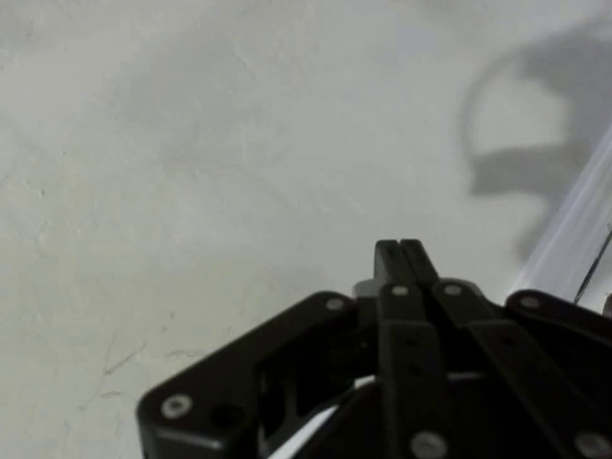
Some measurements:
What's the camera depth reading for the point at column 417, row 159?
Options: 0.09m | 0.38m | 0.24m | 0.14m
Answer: 0.38m
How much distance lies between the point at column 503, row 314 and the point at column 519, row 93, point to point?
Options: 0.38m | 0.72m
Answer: 0.38m
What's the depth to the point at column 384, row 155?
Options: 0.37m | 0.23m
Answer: 0.37m
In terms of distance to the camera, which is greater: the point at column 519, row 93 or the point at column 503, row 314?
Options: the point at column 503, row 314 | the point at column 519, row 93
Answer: the point at column 519, row 93
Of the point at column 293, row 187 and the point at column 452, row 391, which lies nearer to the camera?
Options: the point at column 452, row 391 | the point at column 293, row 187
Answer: the point at column 452, row 391
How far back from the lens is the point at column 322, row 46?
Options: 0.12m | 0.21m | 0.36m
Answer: 0.36m
